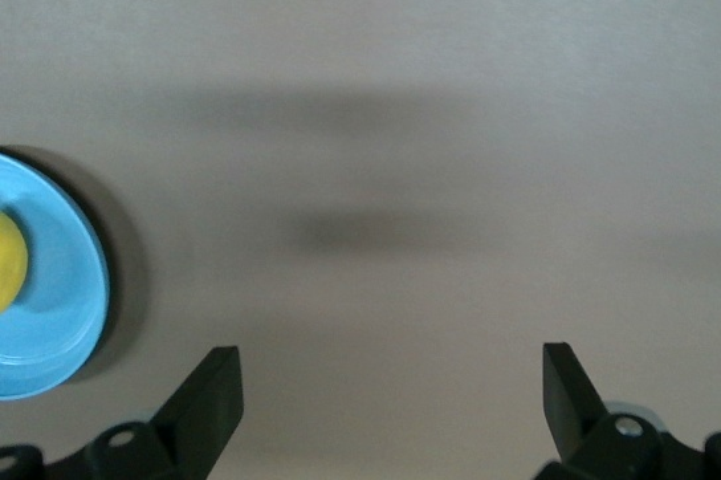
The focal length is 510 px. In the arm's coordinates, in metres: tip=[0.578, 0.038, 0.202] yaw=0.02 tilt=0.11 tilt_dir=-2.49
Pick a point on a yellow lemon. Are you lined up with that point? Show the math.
Yellow lemon: pixel (13, 247)
Going straight down, the gripper lands at: (434, 196)
Offset right in the image ≈ -0.301 m
Offset up in the image ≈ -0.032 m
Image right, in the arm's axes = (cos(yaw), sin(yaw)) = (cos(0.02), sin(0.02)) = (1.000, 0.020)
Image up, in the arm's axes = (-sin(yaw), cos(yaw)) = (-0.020, 1.000)
Move = offset right · image right + offset up · image up = -0.301 · (1.000, 0.020) + (-0.032) · (-0.020, 1.000) = (-0.300, -0.038) m
New position = tip + move = (0.578, 0.038) + (-0.300, -0.038) = (0.278, 0.000) m
Length of the move = √((-0.300)² + (-0.038)²) = 0.302 m
Lined up (within 0.02 m)? 0.302 ≥ 0.02, so no
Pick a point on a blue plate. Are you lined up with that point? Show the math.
Blue plate: pixel (51, 328)
Going straight down, the gripper lands at: (434, 196)
Offset right in the image ≈ -0.303 m
Offset up in the image ≈ -0.107 m
Image right, in the arm's axes = (cos(yaw), sin(yaw)) = (cos(0.02), sin(0.02)) = (1.000, 0.020)
Image up, in the arm's axes = (-sin(yaw), cos(yaw)) = (-0.020, 1.000)
Move = offset right · image right + offset up · image up = -0.303 · (1.000, 0.020) + (-0.107) · (-0.020, 1.000) = (-0.301, -0.113) m
New position = tip + move = (0.578, 0.038) + (-0.301, -0.113) = (0.277, -0.075) m
Length of the move = √((-0.301)² + (-0.113)²) = 0.322 m
Lined up (within 0.02 m)? 0.322 ≥ 0.02, so no
